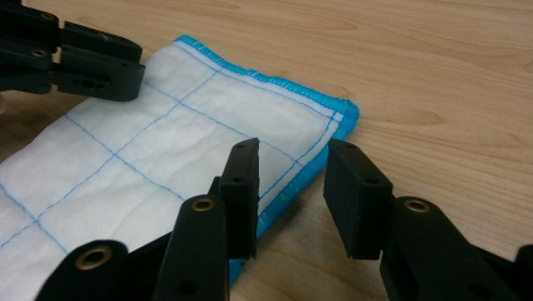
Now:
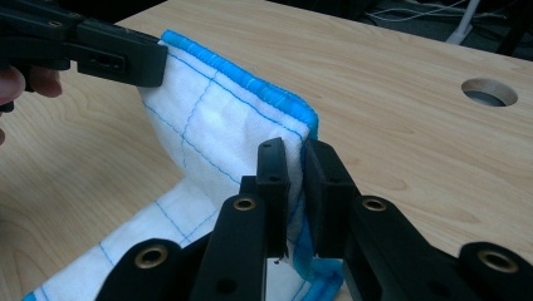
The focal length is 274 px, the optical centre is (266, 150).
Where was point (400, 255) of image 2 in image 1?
on the gripper
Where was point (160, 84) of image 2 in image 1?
moved
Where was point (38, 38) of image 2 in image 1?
moved
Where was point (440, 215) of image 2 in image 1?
[394, 121]
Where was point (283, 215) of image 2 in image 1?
on the gripper
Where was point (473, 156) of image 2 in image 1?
[433, 42]
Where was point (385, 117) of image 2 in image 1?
[320, 16]
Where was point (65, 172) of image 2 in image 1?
out of view
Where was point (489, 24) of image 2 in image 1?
out of view
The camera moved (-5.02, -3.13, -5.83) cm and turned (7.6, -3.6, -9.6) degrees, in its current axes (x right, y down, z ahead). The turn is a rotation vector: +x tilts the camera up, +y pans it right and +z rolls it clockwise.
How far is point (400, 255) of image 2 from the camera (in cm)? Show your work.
In image 1: it moves with the camera, so can't triangulate
Estimated depth ≈ 5.3 cm
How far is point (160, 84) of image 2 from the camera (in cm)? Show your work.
In image 1: it moved, so can't triangulate
Estimated depth ≈ 13.4 cm
